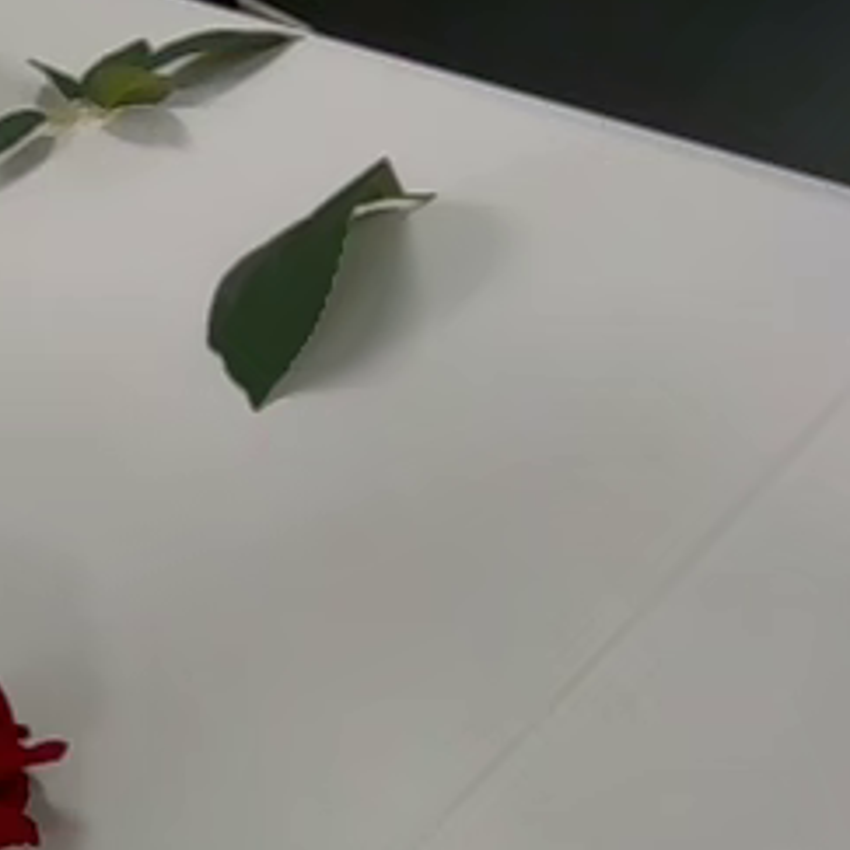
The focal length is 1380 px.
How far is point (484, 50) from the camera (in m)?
2.01
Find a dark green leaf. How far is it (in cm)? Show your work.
Position in the image: (271, 306)
Endpoints: (223, 366), (384, 163)
Size in pixels = √((384 − 223)² + (366 − 163)²) = 259 px
Actual size ≈ 9.1 cm
Distance from the camera = focal length × actual size ÷ size in pixels = 1380 × 9.1 ÷ 259 = 48.5 cm
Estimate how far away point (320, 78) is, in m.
0.61
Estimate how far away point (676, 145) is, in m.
0.49
